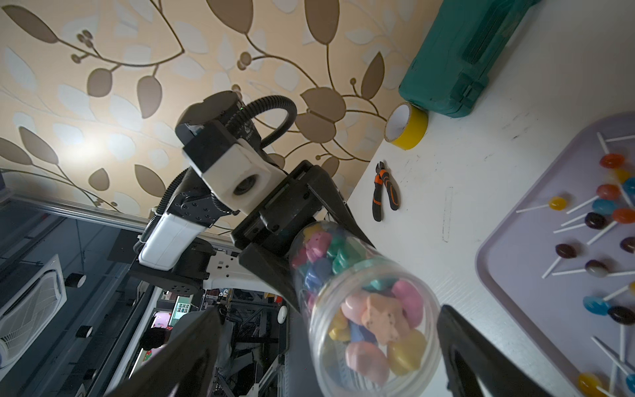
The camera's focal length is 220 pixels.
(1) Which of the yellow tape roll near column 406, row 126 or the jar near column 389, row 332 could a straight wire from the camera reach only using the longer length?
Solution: the yellow tape roll
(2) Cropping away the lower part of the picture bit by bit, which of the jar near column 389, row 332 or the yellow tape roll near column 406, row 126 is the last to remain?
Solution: the yellow tape roll
